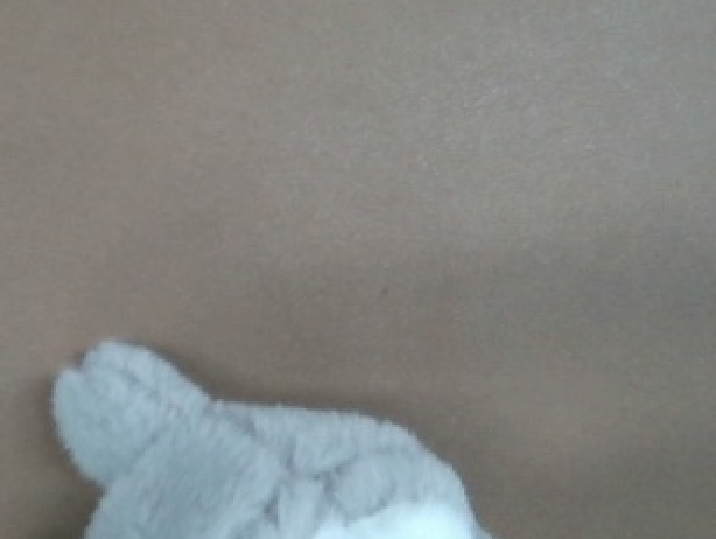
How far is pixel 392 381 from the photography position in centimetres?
22.4

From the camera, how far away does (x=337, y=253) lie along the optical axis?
0.725 ft

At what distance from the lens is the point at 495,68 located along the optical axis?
0.233 m

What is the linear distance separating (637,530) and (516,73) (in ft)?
0.397

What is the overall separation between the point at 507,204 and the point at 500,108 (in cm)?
2.4

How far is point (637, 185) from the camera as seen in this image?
0.798 ft

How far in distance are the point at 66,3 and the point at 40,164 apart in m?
0.038

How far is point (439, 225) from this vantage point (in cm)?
22.8

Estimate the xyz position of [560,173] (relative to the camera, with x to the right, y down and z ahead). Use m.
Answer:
(0.050, -0.024, 0.237)

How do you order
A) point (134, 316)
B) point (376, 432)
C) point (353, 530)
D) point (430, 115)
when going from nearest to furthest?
point (353, 530) → point (376, 432) → point (134, 316) → point (430, 115)

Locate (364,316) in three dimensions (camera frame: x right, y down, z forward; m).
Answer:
(0.001, 0.011, 0.223)

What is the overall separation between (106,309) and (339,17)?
90 millimetres

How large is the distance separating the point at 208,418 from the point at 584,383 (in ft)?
0.349

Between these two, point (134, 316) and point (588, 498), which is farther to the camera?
point (588, 498)

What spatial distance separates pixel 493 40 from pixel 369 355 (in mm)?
84

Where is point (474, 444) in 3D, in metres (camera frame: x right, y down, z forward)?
(0.028, 0.044, 0.230)

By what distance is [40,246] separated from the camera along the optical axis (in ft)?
0.661

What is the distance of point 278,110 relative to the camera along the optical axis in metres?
0.217

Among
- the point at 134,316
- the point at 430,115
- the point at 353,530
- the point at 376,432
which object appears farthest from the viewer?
the point at 430,115

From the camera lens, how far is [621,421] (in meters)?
0.241

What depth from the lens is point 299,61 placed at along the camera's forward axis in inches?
8.63

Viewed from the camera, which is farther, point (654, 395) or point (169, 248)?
point (654, 395)

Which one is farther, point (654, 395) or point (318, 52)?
point (654, 395)
